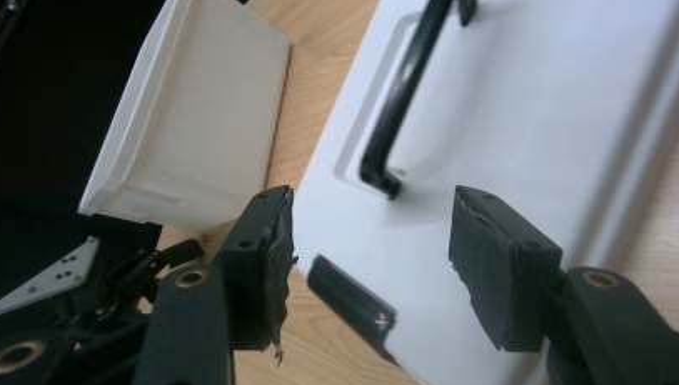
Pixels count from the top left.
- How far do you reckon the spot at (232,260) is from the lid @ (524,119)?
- 0.125 m
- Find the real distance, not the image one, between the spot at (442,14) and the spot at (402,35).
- 0.088 m
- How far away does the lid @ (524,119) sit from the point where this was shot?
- 0.143 m
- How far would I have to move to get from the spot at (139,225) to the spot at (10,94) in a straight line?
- 0.490 m
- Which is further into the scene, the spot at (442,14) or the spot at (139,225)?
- The spot at (139,225)
